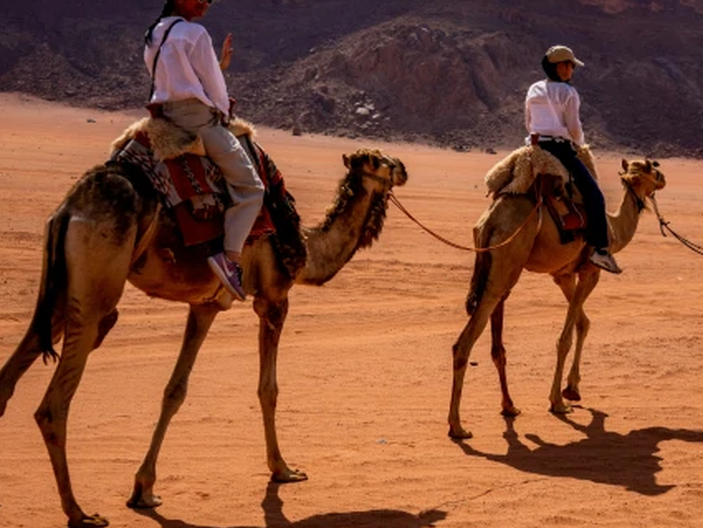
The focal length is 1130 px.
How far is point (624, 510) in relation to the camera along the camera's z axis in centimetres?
811

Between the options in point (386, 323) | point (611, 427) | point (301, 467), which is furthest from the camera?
point (386, 323)

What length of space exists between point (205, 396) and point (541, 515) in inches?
172

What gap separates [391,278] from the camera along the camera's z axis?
64.7ft

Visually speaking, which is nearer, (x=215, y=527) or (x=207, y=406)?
(x=215, y=527)

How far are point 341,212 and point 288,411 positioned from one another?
2.58 m

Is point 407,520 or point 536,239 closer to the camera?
point 407,520

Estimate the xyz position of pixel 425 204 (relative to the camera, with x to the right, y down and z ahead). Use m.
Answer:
(2.30, -1.83, 34.76)

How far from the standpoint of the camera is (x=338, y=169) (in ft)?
152

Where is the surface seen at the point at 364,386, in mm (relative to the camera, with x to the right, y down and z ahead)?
(144, 1304, 12016)

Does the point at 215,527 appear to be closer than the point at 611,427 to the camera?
Yes

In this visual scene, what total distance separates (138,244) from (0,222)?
1596 cm

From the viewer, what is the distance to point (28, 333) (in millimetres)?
7400

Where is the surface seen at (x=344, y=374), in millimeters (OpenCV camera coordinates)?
(-70, 1231, 12539)

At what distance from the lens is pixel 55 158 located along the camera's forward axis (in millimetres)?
41345

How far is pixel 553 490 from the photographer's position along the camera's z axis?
8.57 meters

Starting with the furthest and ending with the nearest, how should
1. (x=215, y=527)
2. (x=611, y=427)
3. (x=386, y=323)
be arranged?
(x=386, y=323)
(x=611, y=427)
(x=215, y=527)

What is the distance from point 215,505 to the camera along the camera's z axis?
26.6 feet

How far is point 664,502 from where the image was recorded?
833cm

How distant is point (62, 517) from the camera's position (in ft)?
25.1

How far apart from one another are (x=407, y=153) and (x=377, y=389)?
63.1m

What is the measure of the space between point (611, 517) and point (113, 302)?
12.4 ft

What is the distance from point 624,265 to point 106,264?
58.3 feet
